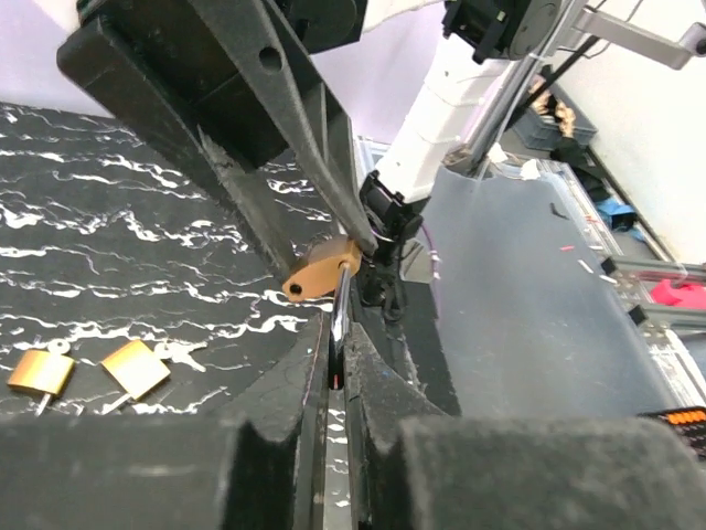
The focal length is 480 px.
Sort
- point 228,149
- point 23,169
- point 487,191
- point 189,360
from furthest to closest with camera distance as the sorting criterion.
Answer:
1. point 487,191
2. point 23,169
3. point 189,360
4. point 228,149

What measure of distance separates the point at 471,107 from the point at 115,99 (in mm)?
417

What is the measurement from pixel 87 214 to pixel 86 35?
528mm

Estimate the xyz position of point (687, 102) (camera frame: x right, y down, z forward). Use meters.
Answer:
(1.633, -0.793, 2.345)

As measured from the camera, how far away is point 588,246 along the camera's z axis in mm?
919

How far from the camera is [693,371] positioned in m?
0.779

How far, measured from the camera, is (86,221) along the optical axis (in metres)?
0.610

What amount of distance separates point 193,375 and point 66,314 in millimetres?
159

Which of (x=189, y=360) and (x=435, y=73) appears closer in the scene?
(x=435, y=73)

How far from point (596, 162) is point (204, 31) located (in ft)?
9.894

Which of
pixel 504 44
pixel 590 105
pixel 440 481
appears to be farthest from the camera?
pixel 590 105

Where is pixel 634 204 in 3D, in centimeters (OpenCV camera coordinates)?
(150.9, -32.1, 257.3)

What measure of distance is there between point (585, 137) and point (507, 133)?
0.452 metres

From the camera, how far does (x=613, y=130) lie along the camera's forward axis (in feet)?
8.890

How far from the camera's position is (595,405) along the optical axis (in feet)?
2.205

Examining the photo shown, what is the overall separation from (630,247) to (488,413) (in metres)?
2.133

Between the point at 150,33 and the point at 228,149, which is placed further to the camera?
the point at 228,149

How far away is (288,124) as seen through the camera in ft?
0.577

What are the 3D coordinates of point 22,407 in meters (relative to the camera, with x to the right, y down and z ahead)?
(-0.321, 0.139, 0.450)

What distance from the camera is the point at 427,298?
0.705 m

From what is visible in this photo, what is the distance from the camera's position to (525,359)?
2.253 feet

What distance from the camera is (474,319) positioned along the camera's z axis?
706 millimetres

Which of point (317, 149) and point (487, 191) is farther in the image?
point (487, 191)
